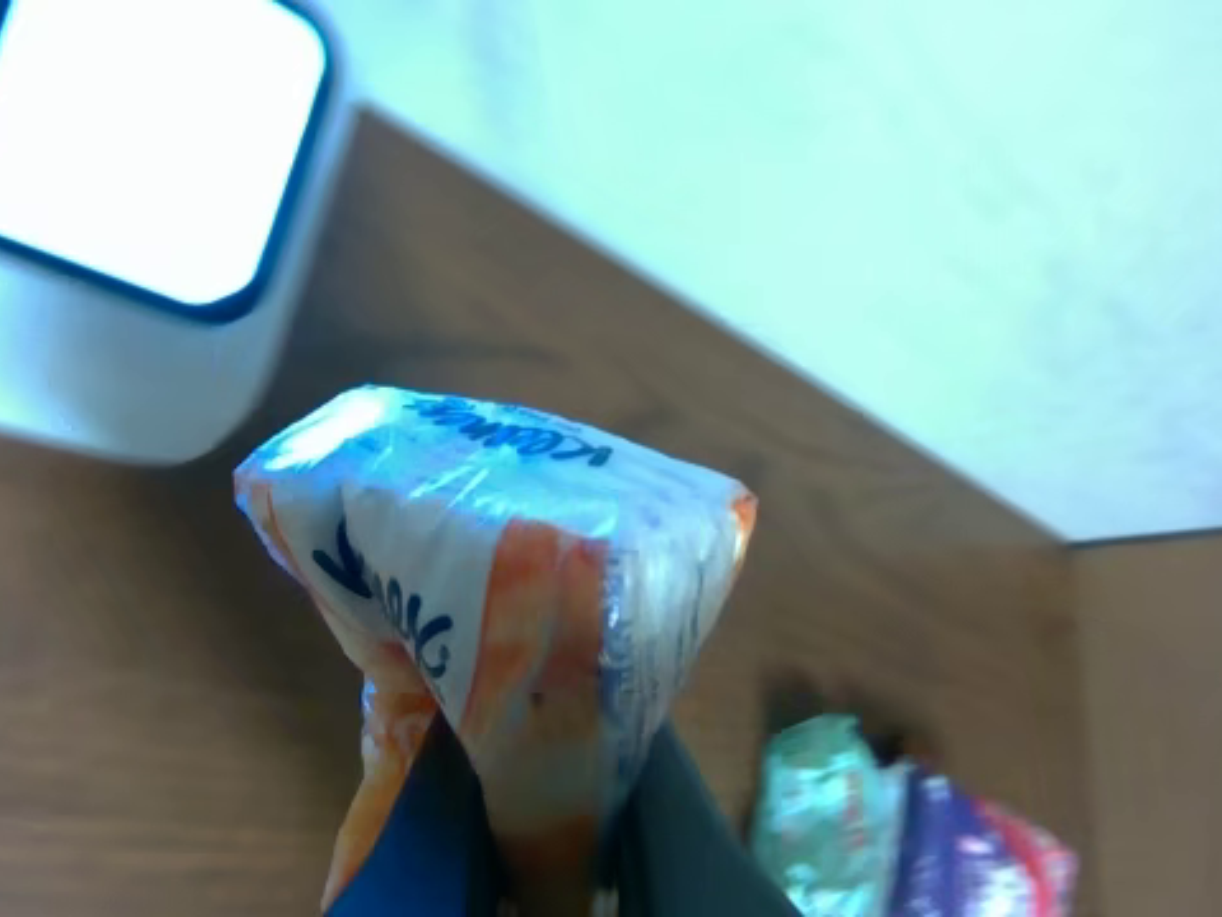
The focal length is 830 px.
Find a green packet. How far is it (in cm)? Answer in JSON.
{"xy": [828, 824], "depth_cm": 36.7}
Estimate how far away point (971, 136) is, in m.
0.31
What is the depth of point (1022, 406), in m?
0.51
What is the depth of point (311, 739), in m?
0.27
